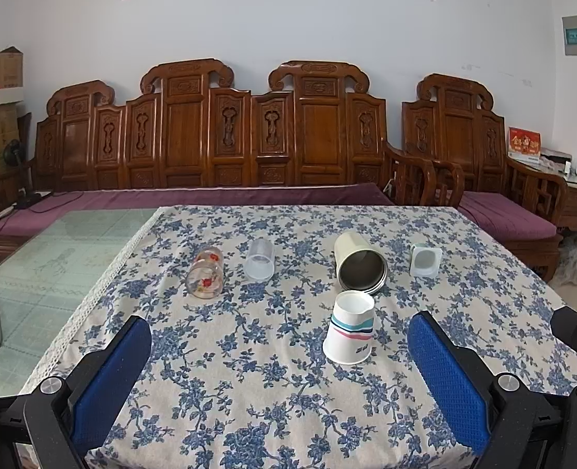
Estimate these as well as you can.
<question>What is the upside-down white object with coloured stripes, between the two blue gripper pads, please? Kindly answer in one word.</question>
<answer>Cup</answer>
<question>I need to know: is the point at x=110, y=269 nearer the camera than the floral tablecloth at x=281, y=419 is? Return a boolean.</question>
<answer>false</answer>
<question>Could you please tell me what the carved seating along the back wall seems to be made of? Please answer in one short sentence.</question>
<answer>It seems to be made of dark, polished wood.</answer>
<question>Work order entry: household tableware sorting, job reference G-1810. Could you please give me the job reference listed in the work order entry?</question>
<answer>Job reference G-1810</answer>
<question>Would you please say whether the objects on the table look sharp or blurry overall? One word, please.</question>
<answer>Sharp</answer>
